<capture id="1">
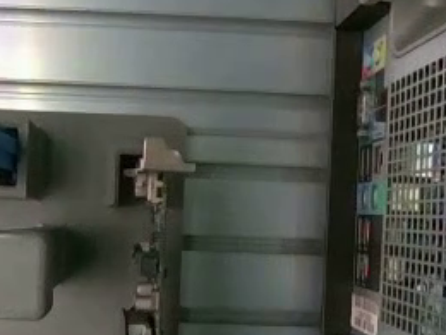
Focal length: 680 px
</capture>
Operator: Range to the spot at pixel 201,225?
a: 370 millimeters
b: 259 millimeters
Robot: a: 370 millimeters
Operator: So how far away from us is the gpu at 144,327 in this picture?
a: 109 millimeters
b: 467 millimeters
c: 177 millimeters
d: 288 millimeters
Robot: d: 288 millimeters
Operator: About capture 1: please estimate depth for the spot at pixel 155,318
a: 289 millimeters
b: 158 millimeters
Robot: a: 289 millimeters
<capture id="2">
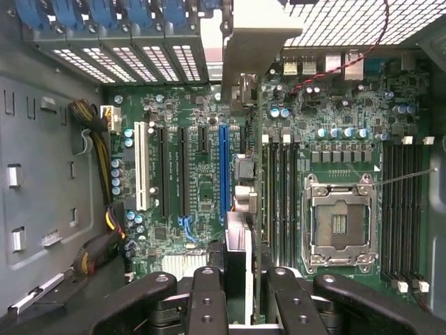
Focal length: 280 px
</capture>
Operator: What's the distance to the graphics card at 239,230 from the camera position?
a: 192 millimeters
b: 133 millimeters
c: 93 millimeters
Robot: b: 133 millimeters
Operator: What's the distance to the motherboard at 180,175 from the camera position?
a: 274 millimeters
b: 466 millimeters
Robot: a: 274 millimeters
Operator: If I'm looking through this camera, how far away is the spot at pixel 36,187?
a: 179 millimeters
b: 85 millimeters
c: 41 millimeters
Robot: a: 179 millimeters
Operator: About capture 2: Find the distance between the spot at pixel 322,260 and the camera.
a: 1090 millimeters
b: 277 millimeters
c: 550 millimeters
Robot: b: 277 millimeters
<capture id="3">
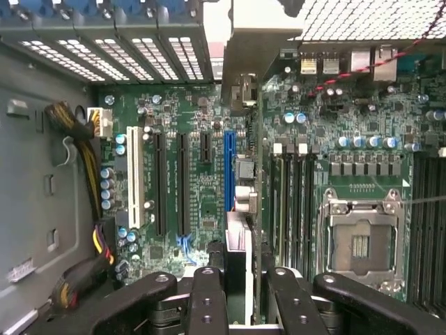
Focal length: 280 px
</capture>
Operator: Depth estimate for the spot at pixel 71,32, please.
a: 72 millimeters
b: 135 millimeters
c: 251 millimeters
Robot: b: 135 millimeters
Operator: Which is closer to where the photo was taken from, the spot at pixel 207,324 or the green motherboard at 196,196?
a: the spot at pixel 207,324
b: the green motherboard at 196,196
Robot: a: the spot at pixel 207,324
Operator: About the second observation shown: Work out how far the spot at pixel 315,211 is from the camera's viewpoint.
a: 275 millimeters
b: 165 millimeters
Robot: a: 275 millimeters
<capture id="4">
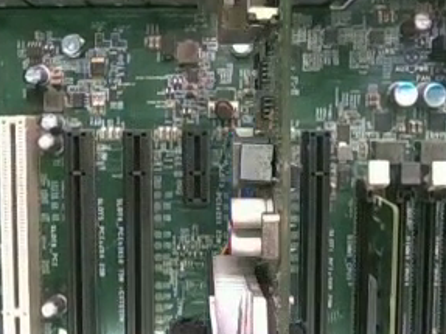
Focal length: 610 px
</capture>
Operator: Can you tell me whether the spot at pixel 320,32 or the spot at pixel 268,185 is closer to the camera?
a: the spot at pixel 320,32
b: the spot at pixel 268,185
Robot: b: the spot at pixel 268,185
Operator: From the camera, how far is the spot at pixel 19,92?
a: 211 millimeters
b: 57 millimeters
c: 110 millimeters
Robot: a: 211 millimeters
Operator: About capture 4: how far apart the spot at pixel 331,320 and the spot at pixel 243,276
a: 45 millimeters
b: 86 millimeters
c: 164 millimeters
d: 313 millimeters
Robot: b: 86 millimeters
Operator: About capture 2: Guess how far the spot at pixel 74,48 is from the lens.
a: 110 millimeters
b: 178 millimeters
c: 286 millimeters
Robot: b: 178 millimeters
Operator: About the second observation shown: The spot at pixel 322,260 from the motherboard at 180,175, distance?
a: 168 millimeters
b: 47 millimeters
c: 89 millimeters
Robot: a: 168 millimeters
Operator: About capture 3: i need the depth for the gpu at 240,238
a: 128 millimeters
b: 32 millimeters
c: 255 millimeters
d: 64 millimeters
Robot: a: 128 millimeters
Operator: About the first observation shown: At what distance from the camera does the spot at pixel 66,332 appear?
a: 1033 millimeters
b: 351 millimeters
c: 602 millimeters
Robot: b: 351 millimeters
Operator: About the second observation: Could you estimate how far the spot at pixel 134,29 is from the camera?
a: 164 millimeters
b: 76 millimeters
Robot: a: 164 millimeters
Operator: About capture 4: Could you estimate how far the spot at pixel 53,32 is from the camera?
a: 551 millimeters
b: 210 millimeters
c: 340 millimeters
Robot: b: 210 millimeters
